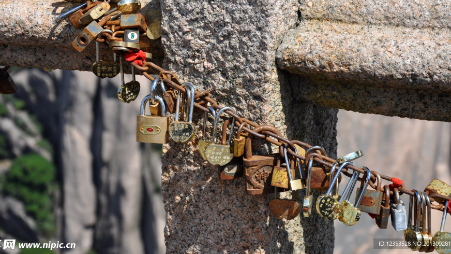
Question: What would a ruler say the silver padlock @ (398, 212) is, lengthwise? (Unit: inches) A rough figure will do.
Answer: Roughly 2 inches.

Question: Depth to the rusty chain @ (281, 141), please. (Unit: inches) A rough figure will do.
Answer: Roughly 38 inches.

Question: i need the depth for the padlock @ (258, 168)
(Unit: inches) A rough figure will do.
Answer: Roughly 39 inches.

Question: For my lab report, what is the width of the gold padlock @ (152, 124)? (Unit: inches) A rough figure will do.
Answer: Roughly 2 inches.

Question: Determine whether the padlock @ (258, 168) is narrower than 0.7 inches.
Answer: No.

